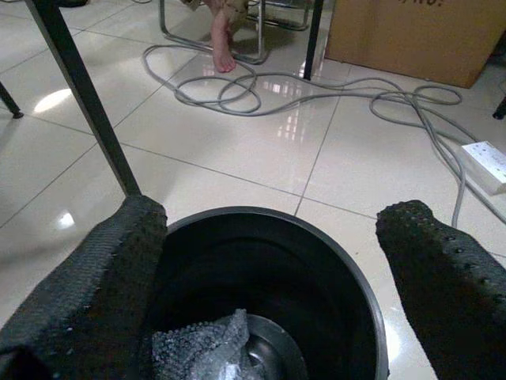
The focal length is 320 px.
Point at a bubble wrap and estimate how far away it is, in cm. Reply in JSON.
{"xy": [204, 350], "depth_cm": 42.8}
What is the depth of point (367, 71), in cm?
111.1
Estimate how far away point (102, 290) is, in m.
0.061
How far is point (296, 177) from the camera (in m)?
0.772
